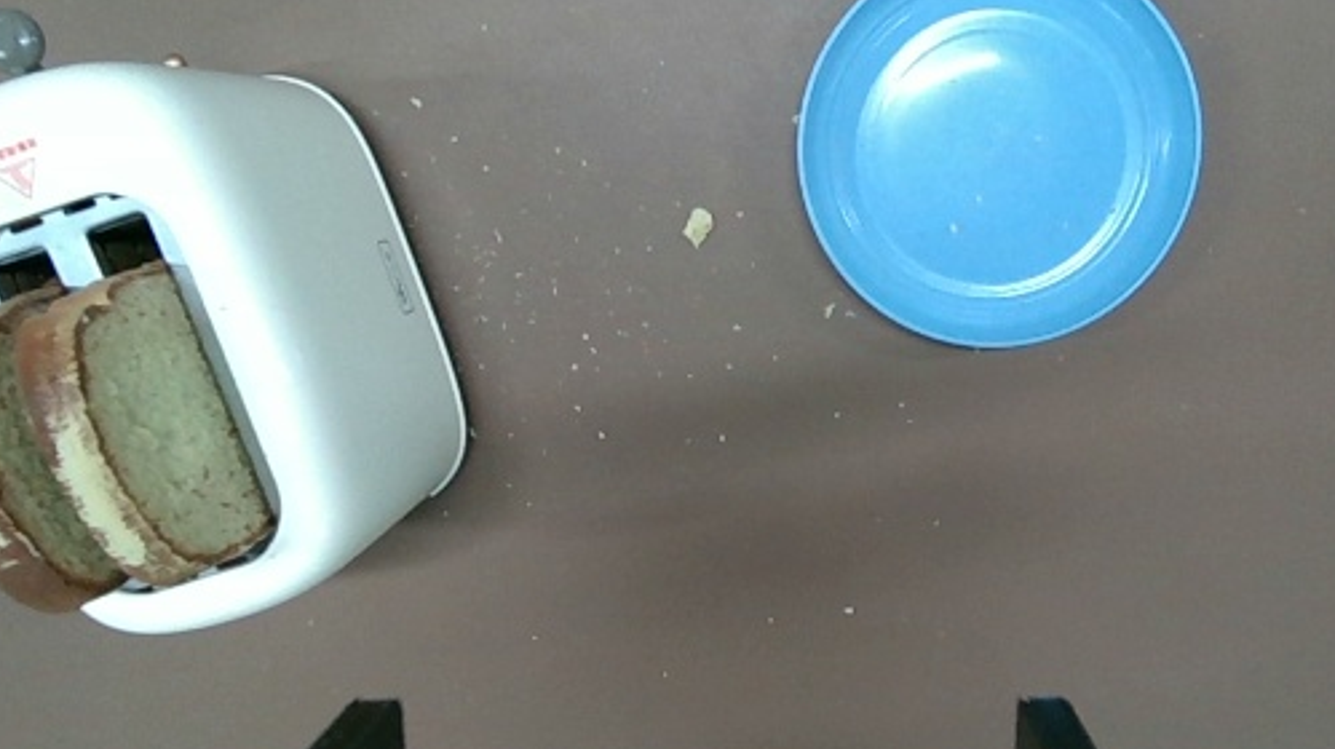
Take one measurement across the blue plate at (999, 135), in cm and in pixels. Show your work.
True size ≈ 19.9 cm
Edge pixels: (858, 0), (1141, 284)
Size in the image = √((1141 − 858)² + (284 − 0)²) = 401 px
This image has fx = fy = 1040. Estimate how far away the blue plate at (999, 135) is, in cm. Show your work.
Depth = focal length × true size / size in the image = 1040 × 19.9 / 401 = 51.6 cm
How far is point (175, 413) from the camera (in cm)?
36.8
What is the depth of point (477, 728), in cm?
58.7
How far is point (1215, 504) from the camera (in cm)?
55.8
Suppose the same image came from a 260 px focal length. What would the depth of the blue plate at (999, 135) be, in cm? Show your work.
Depth = focal length × true size / size in the image = 260 × 19.9 / 401 = 12.9 cm
